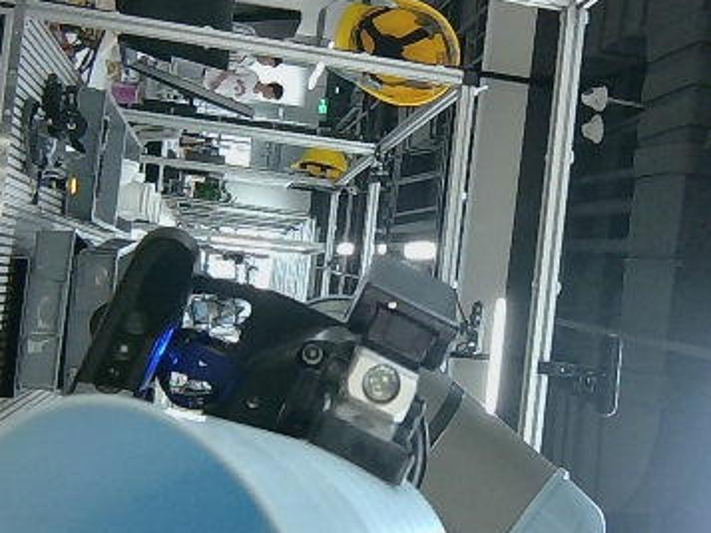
Along the viewing direction, how far away is point x=124, y=378?
Answer:
~0.316 m
In this picture, how far from the camera is point x=261, y=337?
Answer:
~0.325 m
Say the depth of point x=68, y=412.
Answer:
~0.151 m
i need the depth for point x=80, y=376
Answer:
~0.319 m
